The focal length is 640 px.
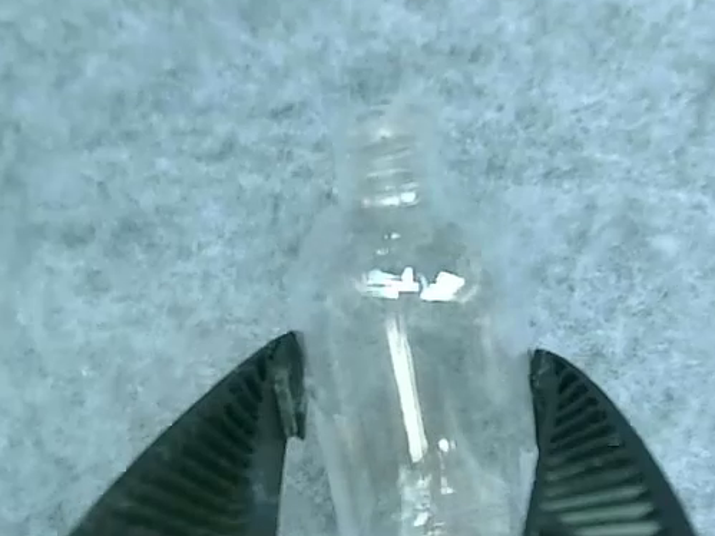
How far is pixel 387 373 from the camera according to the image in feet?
0.449

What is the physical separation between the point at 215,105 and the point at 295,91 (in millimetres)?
16

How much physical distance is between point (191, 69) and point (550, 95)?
0.067m

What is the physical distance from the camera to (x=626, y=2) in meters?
0.111

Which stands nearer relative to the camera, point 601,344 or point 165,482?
point 165,482

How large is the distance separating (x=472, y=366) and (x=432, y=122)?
2.00 inches

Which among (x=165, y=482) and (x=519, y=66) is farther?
(x=519, y=66)

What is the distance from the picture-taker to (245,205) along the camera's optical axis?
130 mm

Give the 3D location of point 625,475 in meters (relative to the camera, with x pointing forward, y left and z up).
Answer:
(0.089, -0.037, -0.029)

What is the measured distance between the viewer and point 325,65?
0.119 metres

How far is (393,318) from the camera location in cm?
13.2

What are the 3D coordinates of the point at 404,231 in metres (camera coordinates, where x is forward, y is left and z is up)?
(0.125, -0.009, 0.007)

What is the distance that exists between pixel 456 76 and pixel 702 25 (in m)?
0.045

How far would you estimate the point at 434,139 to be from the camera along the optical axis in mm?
122

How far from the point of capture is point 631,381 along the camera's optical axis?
0.140 meters

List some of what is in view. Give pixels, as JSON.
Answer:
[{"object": "clear open bottle", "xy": [400, 258]}]

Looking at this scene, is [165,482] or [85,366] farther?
[85,366]

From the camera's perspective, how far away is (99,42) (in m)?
0.120
